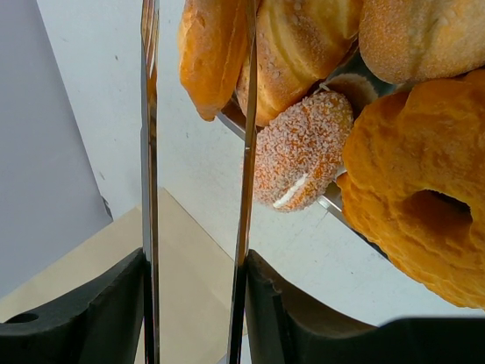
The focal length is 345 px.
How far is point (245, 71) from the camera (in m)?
0.226
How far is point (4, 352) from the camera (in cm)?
4.7
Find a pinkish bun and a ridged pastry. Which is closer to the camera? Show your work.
Pinkish bun: at (303, 149), depth ≈ 21.6 cm
Ridged pastry: at (298, 44), depth ≈ 18.4 cm
Compare the depths: 18.4 < 21.6
Closer: ridged pastry
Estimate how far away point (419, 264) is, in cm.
19.6
